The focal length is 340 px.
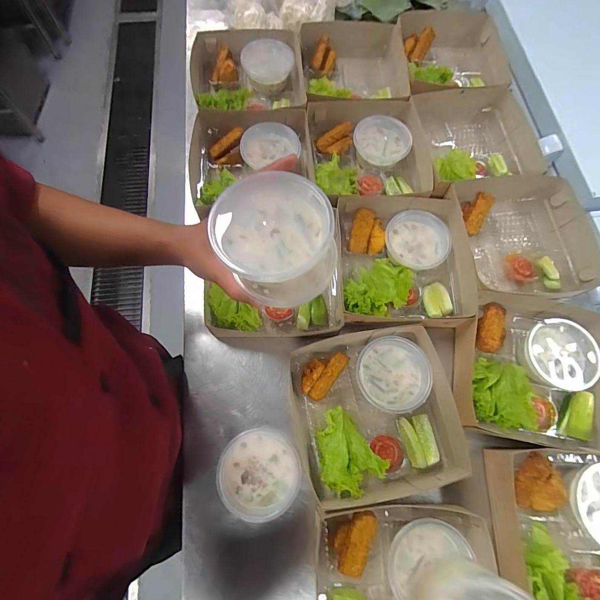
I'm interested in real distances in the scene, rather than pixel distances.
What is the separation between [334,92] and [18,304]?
649 millimetres

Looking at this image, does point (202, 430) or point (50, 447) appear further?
point (202, 430)

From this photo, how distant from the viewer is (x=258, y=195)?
311mm

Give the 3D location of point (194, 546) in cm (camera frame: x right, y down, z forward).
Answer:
(-13.9, 32.5, 45.0)

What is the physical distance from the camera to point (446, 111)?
0.705 meters

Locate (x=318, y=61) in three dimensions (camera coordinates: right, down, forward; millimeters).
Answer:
(39, -504, 719)

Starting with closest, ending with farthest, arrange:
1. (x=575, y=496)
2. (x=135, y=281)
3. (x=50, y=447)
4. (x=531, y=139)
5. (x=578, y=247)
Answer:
(x=50, y=447), (x=575, y=496), (x=578, y=247), (x=531, y=139), (x=135, y=281)

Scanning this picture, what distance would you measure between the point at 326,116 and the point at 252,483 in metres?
0.631

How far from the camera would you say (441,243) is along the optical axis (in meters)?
0.567

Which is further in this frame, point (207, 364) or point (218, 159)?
point (218, 159)

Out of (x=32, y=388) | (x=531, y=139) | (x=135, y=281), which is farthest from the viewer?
(x=135, y=281)

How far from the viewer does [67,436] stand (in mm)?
240

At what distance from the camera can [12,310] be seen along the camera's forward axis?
0.206 metres

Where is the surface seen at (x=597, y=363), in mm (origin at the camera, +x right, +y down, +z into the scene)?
(433, 92, 496)

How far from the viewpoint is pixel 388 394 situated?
1.597 ft

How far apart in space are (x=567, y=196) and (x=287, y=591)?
74.7 cm

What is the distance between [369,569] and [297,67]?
86.2 centimetres

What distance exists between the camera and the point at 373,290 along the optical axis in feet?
1.778

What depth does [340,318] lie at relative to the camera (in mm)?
508

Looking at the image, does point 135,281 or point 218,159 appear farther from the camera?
point 135,281

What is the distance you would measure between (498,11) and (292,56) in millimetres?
663

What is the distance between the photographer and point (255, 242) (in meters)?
0.305

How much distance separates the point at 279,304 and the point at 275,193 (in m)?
0.102
